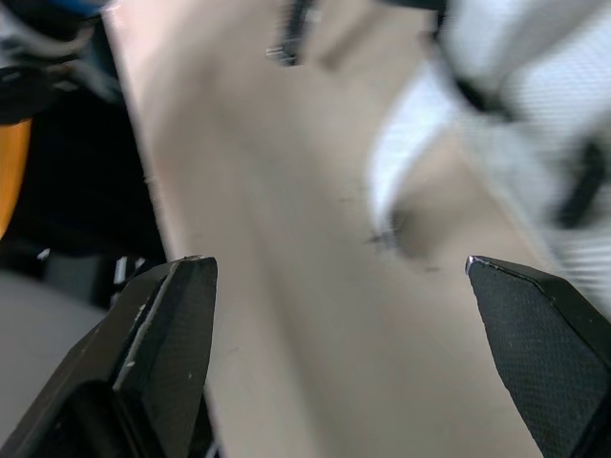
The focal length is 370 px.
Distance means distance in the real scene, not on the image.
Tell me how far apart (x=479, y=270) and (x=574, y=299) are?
0.092ft

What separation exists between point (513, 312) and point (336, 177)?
5.19 inches

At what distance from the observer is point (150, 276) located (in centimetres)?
7.5

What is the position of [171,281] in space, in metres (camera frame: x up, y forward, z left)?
(-0.010, 0.073, 0.026)

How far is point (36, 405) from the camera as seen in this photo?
5.8cm

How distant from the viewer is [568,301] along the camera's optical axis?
0.068m

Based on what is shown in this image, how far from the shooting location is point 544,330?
0.071 metres

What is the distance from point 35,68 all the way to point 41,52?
0.042 ft

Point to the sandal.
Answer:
(534, 104)

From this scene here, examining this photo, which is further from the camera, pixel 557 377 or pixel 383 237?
pixel 383 237

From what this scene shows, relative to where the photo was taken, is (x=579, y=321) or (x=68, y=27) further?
(x=68, y=27)

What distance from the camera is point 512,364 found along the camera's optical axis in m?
0.082

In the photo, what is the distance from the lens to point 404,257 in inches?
6.57

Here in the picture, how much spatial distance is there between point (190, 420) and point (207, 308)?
26 mm

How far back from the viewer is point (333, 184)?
0.659ft

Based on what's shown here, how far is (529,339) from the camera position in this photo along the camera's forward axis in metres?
0.076

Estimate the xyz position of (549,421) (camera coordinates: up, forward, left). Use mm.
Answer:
(-35, 69, -45)
